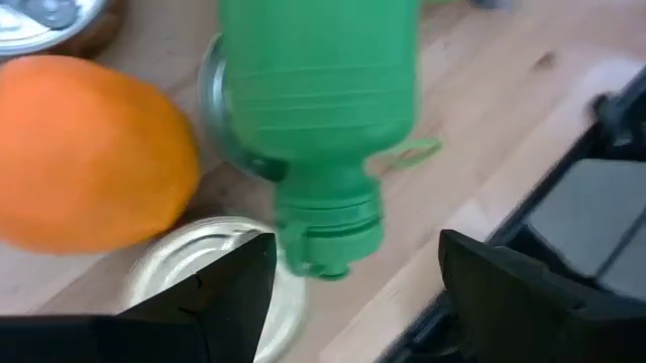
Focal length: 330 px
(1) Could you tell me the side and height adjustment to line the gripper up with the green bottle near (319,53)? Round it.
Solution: 1 cm left and 6 cm up should do it.
